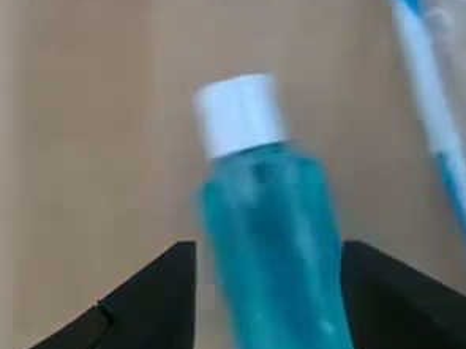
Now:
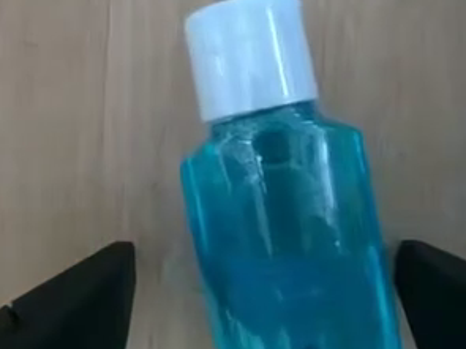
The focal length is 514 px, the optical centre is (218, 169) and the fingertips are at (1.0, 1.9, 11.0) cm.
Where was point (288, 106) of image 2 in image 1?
[266, 146]
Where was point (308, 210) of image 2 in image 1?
[281, 215]
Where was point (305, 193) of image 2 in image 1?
[277, 203]
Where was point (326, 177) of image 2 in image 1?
[290, 192]
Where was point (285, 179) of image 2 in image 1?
[267, 198]
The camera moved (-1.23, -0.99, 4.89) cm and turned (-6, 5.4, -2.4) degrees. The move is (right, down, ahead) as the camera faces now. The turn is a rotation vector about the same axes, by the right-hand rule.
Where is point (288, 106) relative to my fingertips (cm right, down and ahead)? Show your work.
Match in image 1: (266, 146)
Lens distortion: small
Without the rotation = (266, 146) rotated by (6, -5.4, 2.4) degrees = (220, 93)
Disparity in x = 220 - 288 = -68 px
Pixels from centre = 220 - 218 = 2 px
Depth = (focal length * move right - pixels from centre * move ahead) / disparity = (514 * (-1.23) - 2 * 4.89) / (-68) = (-632.22 - 9.78) / (-68) = -642 / (-68) = 9.4 cm
Right of the camera = (x - centre x) * depth / focal length = (288 - 218) * 9.4 / 514 = 1.3 cm
Down from the camera = (y - centre y) * depth / focal length = (106 - 169) * 9.4 / 514 = -1.2 cm
Offset = (right, down, depth) - fingertips = (1.3, -1.2, 9.4) - (1.0, 1.9, 11.0) = (0.3, -3.1, -1.6) cm
Between the fingers? no
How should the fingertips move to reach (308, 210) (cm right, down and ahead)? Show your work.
Match in image 1: (281, 215)
Lens distortion: small
Without the rotation = (281, 215) rotated by (6, -5.4, 2.4) degrees = (231, 162)
Disparity in x = 231 - 308 = -77 px
Pixels from centre = 231 - 218 = 13 px
Depth = (focal length * move right - pixels from centre * move ahead) / disparity = (514 * (-1.23) - 13 * 4.89) / (-77) = (-632.22 - 63.57) / (-77) = -695.79 / (-77) = 9.0 cm
Right of the camera = (x - centre x) * depth / focal length = (308 - 218) * 9.0 / 514 = 1.6 cm
Down from the camera = (y - centre y) * depth / focal length = (210 - 169) * 9.0 / 514 = 0.7 cm
Offset = (right, down, depth) - fingertips = (1.6, 0.7, 9.0) - (1.0, 1.9, 11.0) = (0.6, -1.2, -2.0) cm
Between the fingers? maybe
